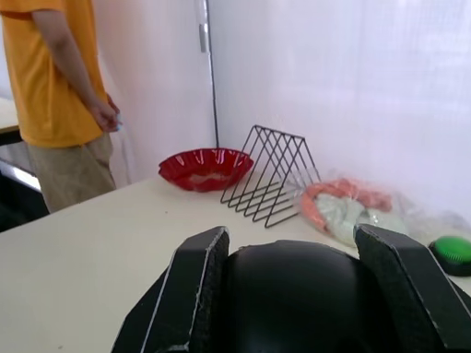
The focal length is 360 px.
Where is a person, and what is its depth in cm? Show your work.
Position in the image: (58, 79)
Opposite edges: (16, 106), (103, 85)
Apparent span = sqrt((103 - 16)^2 + (106 - 85)^2) = 89 px
Physical span ≈ 26.4 cm
Depth = focal length * physical span / apparent span = 360 * 26.4 / 89 = 106.8 cm
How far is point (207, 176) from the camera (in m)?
0.962
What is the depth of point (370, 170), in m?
0.848
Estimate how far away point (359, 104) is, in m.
0.814
